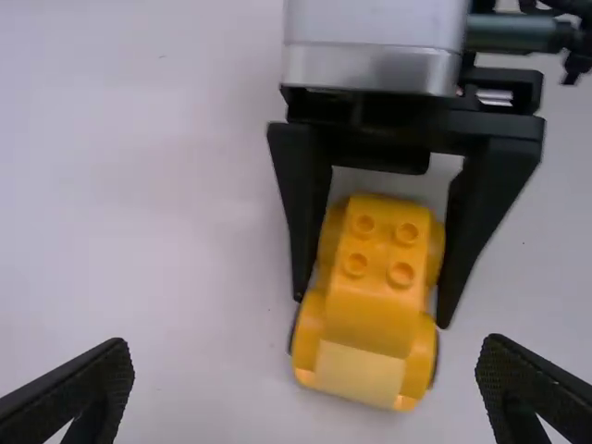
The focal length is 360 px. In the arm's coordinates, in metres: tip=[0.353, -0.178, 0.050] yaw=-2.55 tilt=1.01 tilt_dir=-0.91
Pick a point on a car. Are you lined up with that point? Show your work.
Car: pixel (375, 302)
Spot straight below the gripper: (323, 389)
Gap right in the image ≈ 0.023 m
Gap up in the image ≈ 0.027 m
Image right, in the arm's axes = (cos(yaw), sin(yaw)) = (cos(-2.55), sin(-2.55)) = (-0.830, -0.558)
Image up, in the arm's axes = (-sin(yaw), cos(yaw)) = (0.558, -0.830)
Move = gap right × image right + gap up × image up = 0.023 × (-0.830, -0.558) + 0.027 × (0.558, -0.830) = (-0.004, -0.035) m
New position = tip + move = (0.353, -0.178) + (-0.004, -0.035) = (0.349, -0.213) m
Distance to move = √((-0.004)² + (-0.035)²) = 0.035 m
Lined up (within 0.02 m)? 0.035 ≥ 0.02, so no
